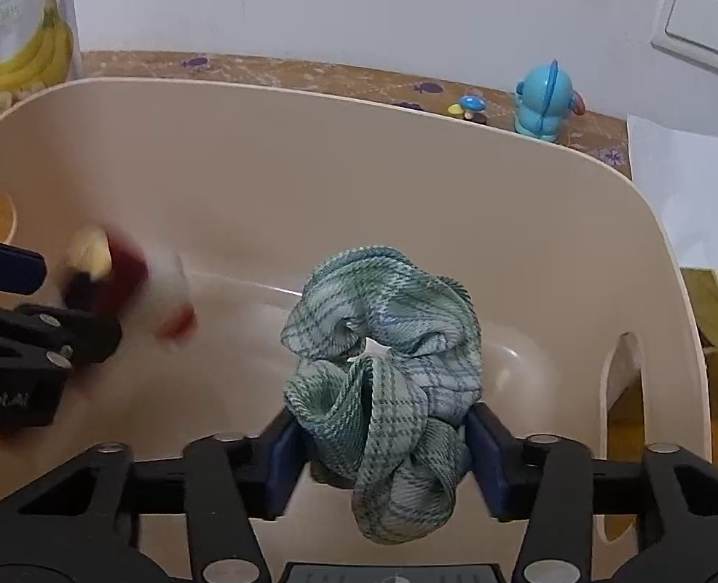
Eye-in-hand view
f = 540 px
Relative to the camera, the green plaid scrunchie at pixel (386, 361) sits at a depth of 12.4 cm.
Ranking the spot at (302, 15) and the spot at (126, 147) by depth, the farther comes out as the spot at (302, 15).
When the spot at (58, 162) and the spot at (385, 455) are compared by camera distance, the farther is the spot at (58, 162).
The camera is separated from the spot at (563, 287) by 23.3 cm.
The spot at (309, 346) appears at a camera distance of 13.5 cm.
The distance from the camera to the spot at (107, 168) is 27.2 cm.
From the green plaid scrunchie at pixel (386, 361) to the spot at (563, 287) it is 14.0 cm.
